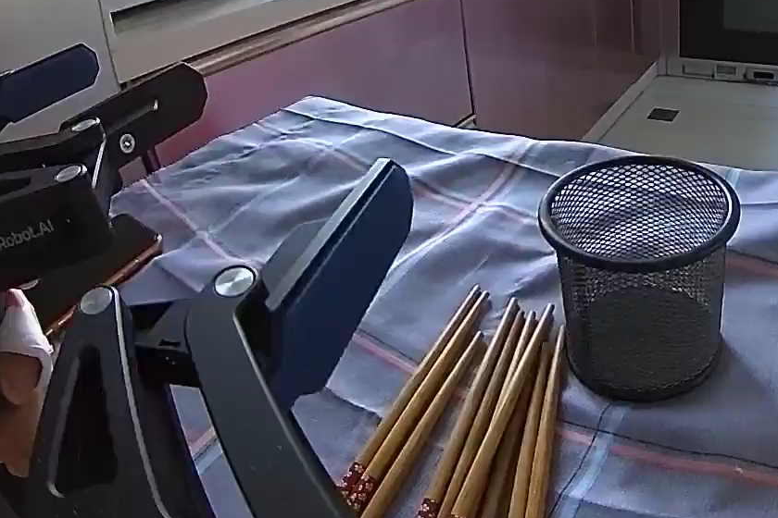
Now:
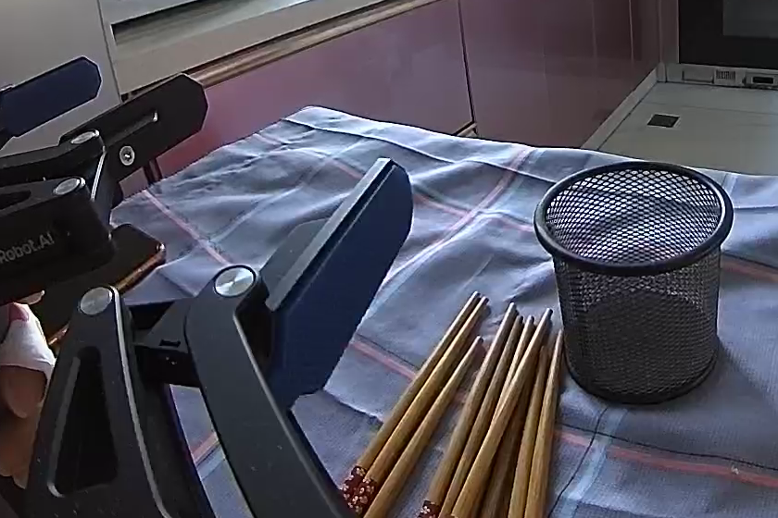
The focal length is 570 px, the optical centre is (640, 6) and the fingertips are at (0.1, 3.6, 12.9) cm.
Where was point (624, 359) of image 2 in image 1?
[627, 355]
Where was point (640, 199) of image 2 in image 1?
[644, 193]
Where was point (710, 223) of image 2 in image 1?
[716, 219]
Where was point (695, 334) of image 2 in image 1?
[698, 331]
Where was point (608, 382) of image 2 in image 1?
[611, 379]
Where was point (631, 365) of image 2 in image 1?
[633, 362]
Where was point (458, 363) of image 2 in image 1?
[458, 359]
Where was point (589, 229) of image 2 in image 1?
[592, 224]
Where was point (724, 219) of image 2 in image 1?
[731, 215]
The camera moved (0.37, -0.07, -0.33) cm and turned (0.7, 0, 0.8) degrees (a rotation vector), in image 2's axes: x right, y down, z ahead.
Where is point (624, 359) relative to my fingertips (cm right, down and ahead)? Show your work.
Same point in image 1: (627, 355)
Lens distortion: too large to triangulate
Depth by eye ≈ 22.4 cm
Right of the camera ≈ -0.7 cm
Down from the camera ≈ 16.1 cm
Offset = (right, down, depth) - fingertips = (-0.7, 16.1, 22.4) - (0.1, 3.6, 12.9) = (-0.8, 12.5, 9.5) cm
Between the fingers? no
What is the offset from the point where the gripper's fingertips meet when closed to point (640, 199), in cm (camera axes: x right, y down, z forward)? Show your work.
Same point in image 1: (644, 193)
Lens distortion: small
With the camera's turn undone = (644, 193) rotated by (-0.7, 0, -0.8) degrees = (647, 201)
Parallax in x = 647 - 640 = 7 px, too small to triangulate
Depth by eye ≈ 27.5 cm
Right of the camera ≈ 0.0 cm
Down from the camera ≈ 9.7 cm
Offset = (right, down, depth) - fingertips = (0.0, 9.7, 27.5) - (0.1, 3.6, 12.9) = (-0.1, 6.1, 14.6) cm
Between the fingers? no
